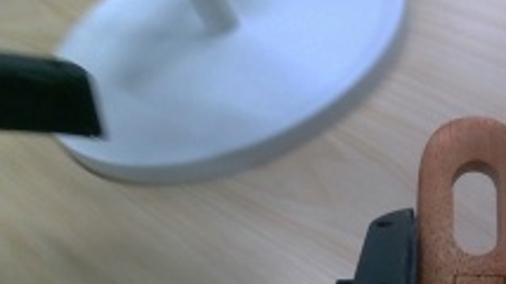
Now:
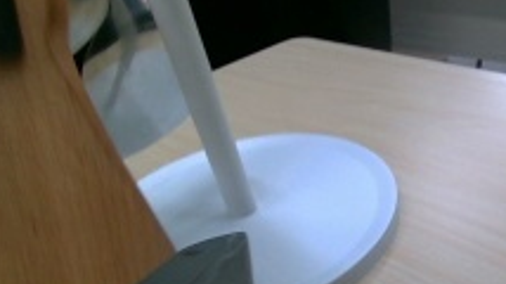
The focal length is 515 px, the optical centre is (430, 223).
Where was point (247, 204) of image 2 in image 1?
[227, 19]
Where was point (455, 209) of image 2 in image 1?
[475, 9]
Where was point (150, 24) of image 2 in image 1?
out of view
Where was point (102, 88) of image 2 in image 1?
out of view
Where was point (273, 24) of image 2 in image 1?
out of view
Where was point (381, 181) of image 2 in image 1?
out of view
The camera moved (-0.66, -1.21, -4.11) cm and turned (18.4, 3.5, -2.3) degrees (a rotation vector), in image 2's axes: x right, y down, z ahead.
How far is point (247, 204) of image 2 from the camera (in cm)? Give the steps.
In image 1: (227, 19)
Lens distortion: small
Corrected for the turn = (227, 19) rotated by (-18.4, -3.5, 2.3) degrees = (211, 183)
Shift in x = 211 - 247 = -36 px
Pixels from centre = 211 - 430 = -219 px
Depth = (focal length × move right - pixels from centre × move ahead) / shift = (515 × (-0.66) - (-219) × (-4.11)) / (-36) = (-339.9 - 900.09) / (-36) = -1239.99 / (-36) = 34.4 cm
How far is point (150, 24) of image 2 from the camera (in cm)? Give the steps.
In image 1: out of view, so can't triangulate
Depth ≈ 30.1 cm
